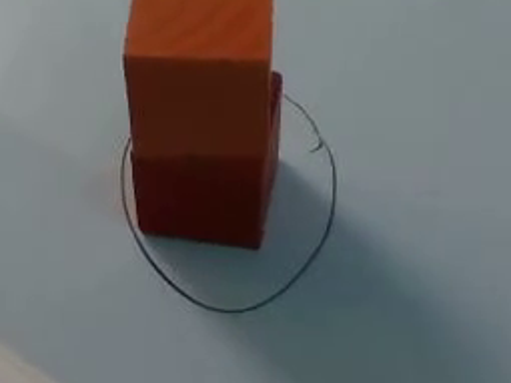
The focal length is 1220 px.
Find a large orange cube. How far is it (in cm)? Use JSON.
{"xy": [197, 37], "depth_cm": 41.4}
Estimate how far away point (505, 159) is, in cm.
50.7
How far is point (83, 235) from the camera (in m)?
0.489
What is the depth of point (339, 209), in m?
0.492
